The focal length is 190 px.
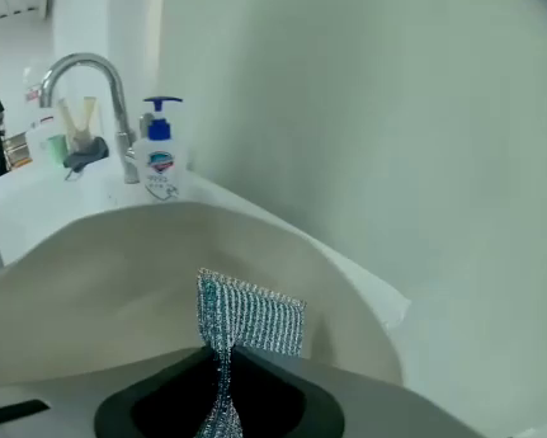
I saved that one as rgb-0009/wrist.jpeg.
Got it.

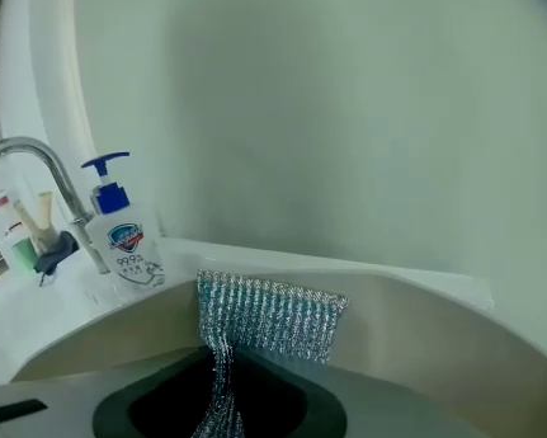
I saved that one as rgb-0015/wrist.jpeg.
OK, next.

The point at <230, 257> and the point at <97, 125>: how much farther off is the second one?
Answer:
16.6 centimetres
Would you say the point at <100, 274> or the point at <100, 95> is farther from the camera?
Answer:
the point at <100, 95>
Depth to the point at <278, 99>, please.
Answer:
25.9 centimetres
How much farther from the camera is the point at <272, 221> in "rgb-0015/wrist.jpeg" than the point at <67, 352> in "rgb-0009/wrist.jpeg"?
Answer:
25.0 centimetres
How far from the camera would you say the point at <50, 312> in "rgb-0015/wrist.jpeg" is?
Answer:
20.9 centimetres
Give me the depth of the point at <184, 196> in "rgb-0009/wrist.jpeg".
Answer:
27.6 centimetres
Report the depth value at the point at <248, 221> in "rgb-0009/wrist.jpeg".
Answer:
18.9 centimetres
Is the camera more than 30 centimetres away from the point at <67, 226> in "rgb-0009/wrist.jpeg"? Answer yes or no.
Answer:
no
